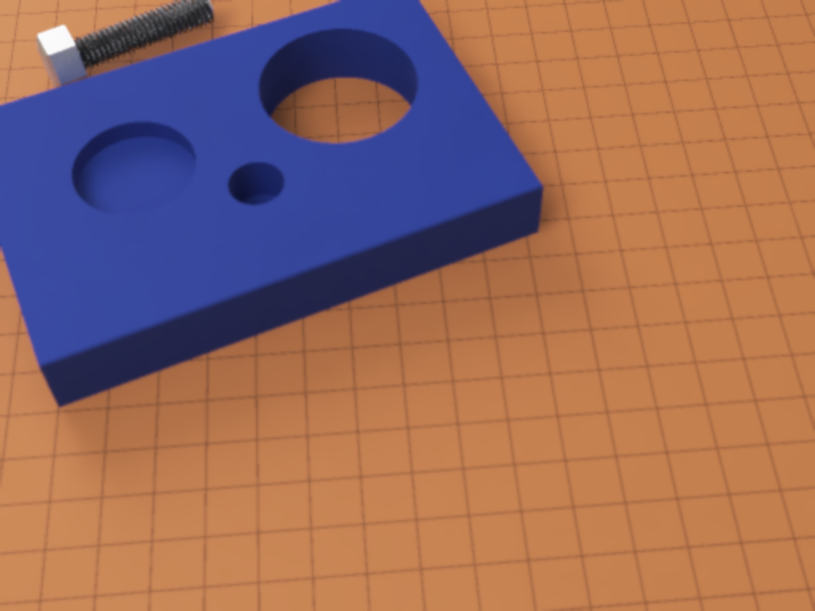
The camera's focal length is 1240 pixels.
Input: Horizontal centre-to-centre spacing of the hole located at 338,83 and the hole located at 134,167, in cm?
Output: 6
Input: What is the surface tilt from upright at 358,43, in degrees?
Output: 0
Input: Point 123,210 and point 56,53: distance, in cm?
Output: 6
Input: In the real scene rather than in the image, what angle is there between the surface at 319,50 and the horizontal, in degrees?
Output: 90
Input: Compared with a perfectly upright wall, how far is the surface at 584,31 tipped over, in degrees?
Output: 90
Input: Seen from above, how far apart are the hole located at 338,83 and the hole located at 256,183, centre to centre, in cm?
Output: 4
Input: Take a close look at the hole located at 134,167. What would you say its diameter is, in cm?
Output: 3
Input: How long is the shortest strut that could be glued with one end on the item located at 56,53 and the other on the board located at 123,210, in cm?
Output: 1
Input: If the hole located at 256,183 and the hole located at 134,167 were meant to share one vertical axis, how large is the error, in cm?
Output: 3
